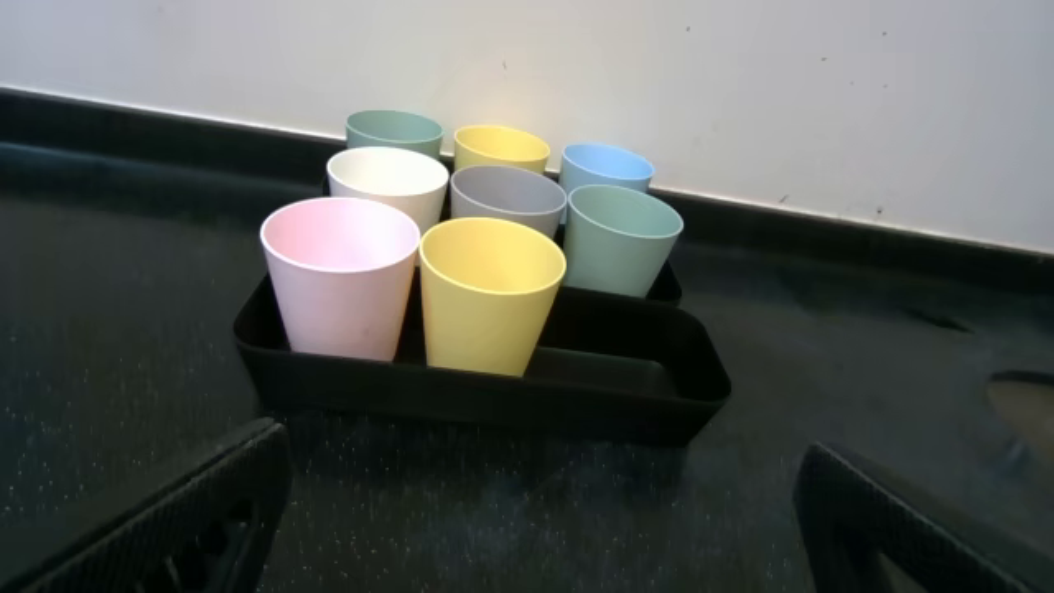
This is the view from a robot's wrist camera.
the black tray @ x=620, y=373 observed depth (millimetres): 345
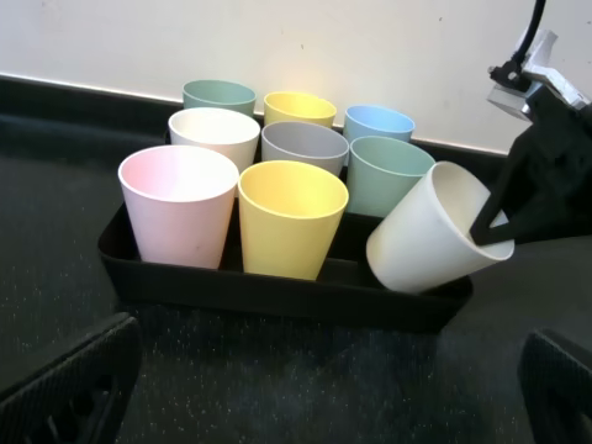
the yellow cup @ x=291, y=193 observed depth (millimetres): 303
